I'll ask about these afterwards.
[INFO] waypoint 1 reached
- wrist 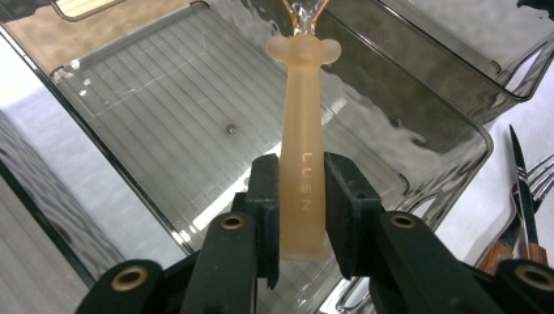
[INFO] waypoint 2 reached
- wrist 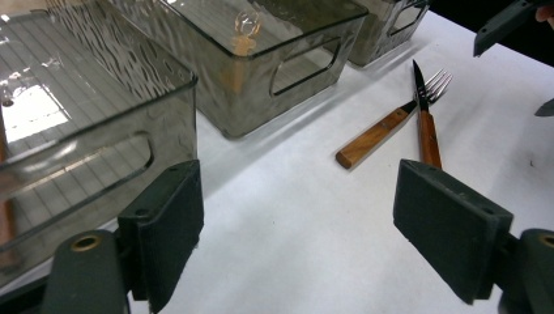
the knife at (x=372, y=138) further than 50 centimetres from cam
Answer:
nope
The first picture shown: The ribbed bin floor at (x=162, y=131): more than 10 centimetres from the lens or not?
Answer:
yep
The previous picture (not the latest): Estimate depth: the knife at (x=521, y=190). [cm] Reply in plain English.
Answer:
The camera is 22.9 centimetres from the knife at (x=521, y=190).
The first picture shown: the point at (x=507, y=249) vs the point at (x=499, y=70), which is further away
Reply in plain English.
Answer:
Probably the point at (x=499, y=70).
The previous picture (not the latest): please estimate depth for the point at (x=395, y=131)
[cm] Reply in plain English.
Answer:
Estimated at 19.9 centimetres.
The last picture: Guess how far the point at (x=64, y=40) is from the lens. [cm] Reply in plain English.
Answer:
Estimated at 26.5 centimetres.
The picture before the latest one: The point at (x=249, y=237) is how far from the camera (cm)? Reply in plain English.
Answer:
I'd estimate 6.2 centimetres.
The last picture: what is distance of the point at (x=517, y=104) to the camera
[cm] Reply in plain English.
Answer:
About 35.0 centimetres from the camera.
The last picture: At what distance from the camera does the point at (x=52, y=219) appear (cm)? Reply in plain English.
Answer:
It's roughly 13.5 centimetres from the lens.
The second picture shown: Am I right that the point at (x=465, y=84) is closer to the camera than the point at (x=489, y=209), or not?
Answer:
nope
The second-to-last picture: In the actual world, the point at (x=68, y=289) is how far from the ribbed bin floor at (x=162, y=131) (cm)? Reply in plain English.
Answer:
They're about 11.2 centimetres apart.
